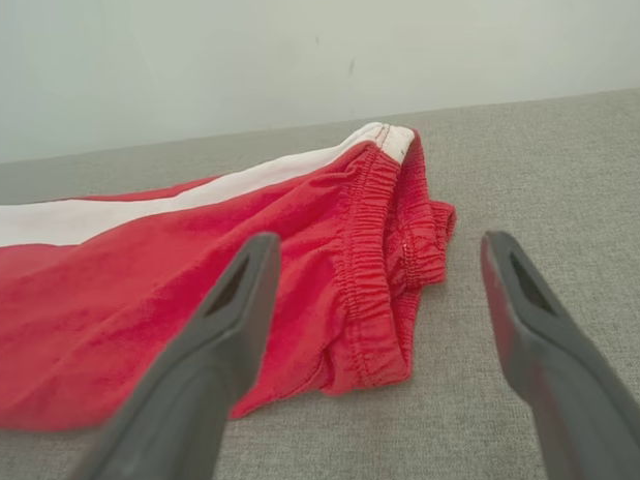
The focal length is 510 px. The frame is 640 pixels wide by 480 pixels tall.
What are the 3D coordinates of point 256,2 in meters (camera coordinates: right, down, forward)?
(-0.063, -0.247, 0.539)

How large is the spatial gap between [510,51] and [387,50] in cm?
13.0

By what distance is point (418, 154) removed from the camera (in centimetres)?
24.3

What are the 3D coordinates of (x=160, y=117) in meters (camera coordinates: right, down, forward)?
(-0.186, -0.147, 0.641)

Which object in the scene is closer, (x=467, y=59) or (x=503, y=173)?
(x=503, y=173)

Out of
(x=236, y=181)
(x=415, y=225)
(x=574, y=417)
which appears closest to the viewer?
(x=574, y=417)

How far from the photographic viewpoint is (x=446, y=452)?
17.9 centimetres

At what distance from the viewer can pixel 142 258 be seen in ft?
0.882

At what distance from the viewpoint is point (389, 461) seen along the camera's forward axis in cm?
18.2

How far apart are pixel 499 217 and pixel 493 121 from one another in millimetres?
135

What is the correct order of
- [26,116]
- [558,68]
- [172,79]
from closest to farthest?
1. [558,68]
2. [172,79]
3. [26,116]

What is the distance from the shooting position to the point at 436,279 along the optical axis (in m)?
0.216

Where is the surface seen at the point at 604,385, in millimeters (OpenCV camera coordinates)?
(40, 20, 66)

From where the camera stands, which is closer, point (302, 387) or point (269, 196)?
point (302, 387)

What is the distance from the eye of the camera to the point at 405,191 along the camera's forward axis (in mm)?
235

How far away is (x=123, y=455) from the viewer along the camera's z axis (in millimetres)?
68

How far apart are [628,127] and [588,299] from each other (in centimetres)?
17.5

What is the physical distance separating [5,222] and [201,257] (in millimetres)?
183

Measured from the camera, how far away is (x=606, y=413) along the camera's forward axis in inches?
2.43

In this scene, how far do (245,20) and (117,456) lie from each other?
551mm

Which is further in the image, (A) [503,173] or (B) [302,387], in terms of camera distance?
(A) [503,173]

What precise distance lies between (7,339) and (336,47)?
1.386ft

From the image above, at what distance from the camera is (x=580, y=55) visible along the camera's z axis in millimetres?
493
